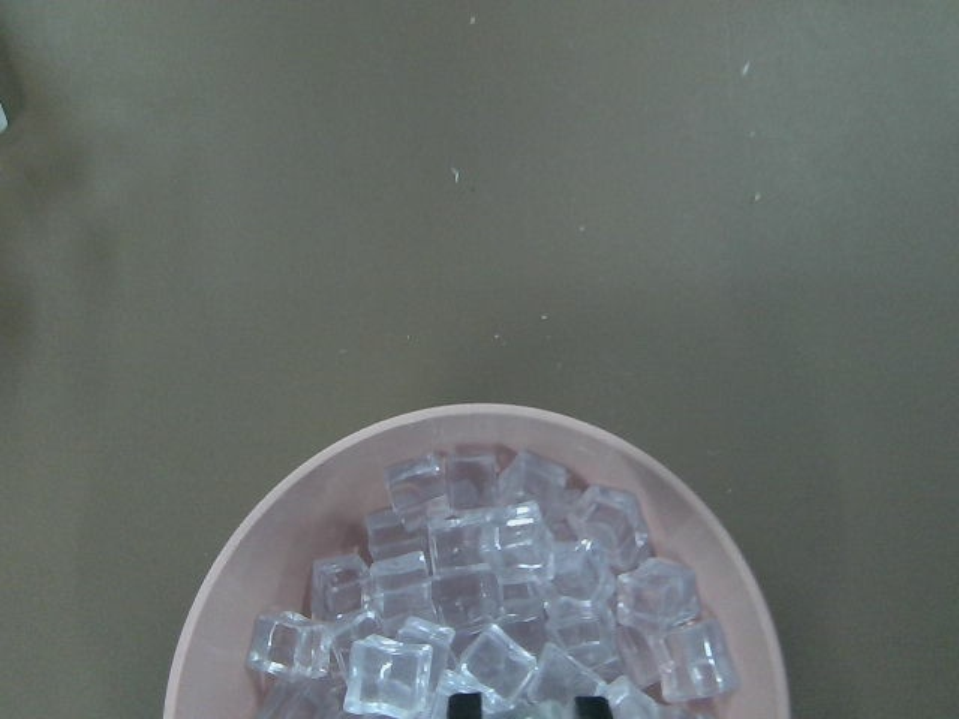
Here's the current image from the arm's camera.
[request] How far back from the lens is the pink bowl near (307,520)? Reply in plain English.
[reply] It's roughly 26.2 centimetres from the lens.
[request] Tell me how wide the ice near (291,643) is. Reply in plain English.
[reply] That'd be about 2.9 centimetres.
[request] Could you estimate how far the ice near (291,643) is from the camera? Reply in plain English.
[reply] Close to 26.6 centimetres.
